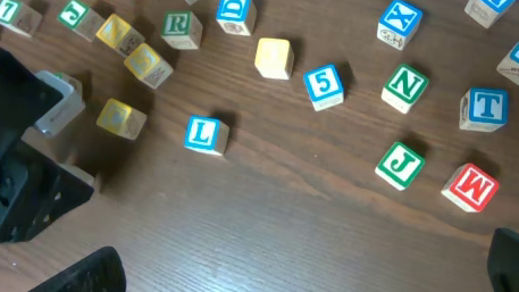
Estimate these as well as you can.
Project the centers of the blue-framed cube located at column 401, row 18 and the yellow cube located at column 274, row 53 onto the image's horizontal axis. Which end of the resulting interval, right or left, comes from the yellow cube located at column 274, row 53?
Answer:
Left.
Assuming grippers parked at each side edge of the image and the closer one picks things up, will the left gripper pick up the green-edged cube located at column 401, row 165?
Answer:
No.
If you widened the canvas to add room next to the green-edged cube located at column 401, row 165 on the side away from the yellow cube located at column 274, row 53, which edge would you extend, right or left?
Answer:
Right.
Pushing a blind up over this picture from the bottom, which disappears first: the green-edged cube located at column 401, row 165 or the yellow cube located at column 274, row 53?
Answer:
The green-edged cube.
